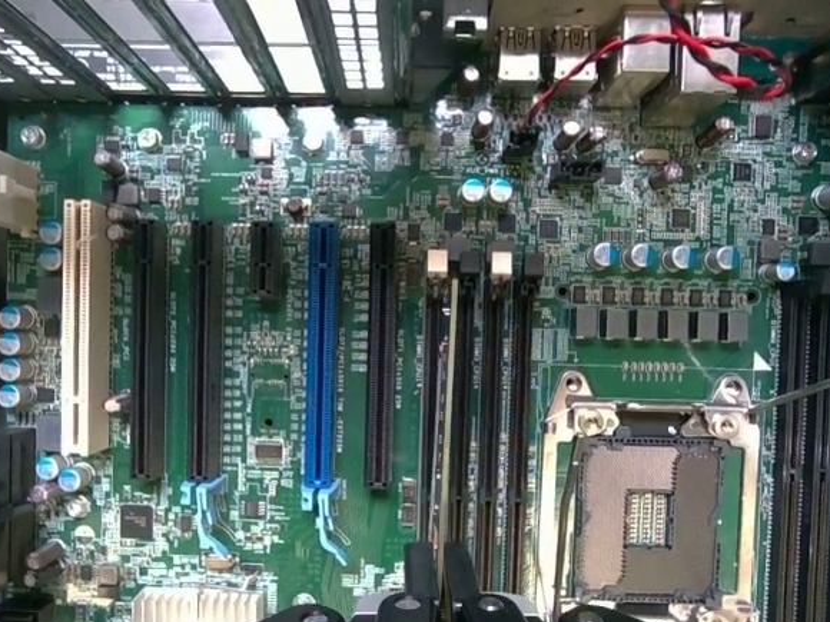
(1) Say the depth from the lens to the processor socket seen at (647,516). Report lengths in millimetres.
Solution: Estimated at 198 millimetres.
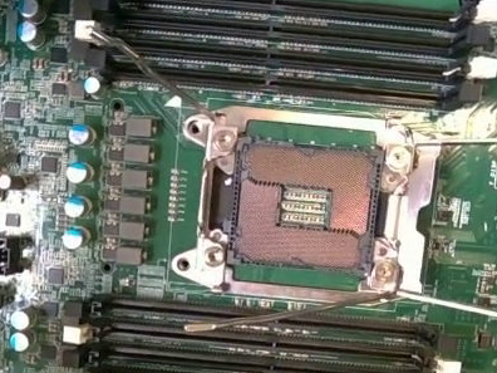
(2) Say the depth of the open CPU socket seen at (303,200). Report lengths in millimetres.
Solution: Estimated at 204 millimetres.
